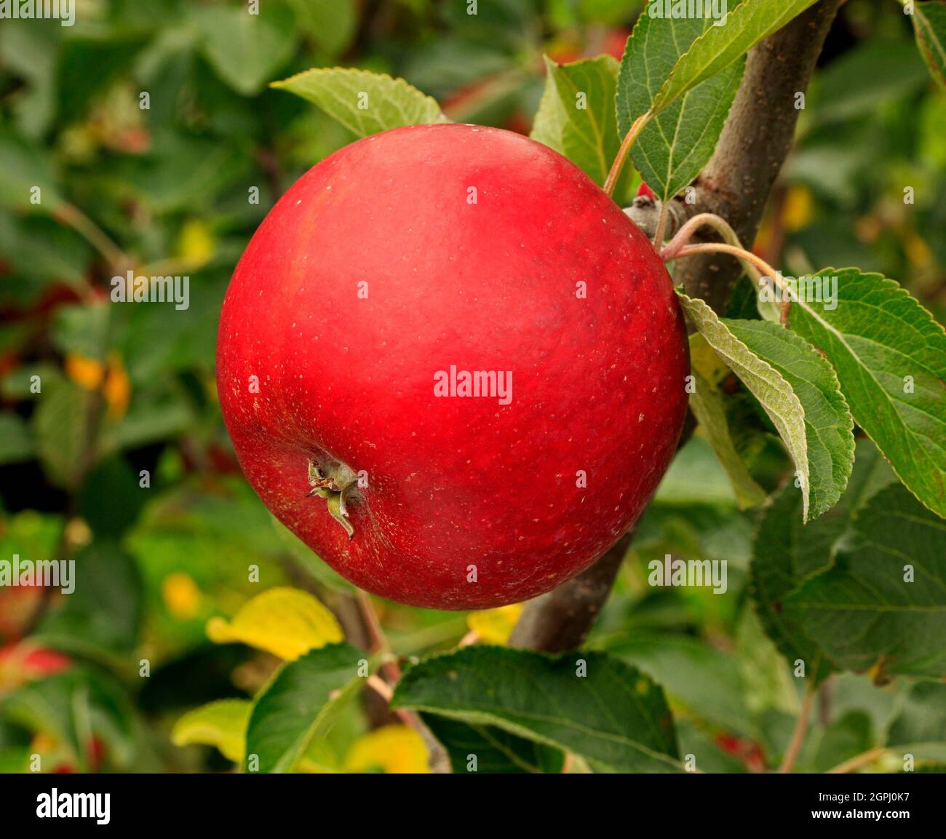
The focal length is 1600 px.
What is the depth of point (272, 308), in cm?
24.7
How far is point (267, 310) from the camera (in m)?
0.25
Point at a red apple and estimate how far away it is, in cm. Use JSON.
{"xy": [432, 309], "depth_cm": 23.6}
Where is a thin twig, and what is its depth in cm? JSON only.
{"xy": [797, 733], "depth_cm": 33.0}
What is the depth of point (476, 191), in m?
0.24
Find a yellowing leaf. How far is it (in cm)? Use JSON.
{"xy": [279, 624], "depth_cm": 33.0}
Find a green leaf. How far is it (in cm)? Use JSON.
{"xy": [551, 703], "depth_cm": 30.2}
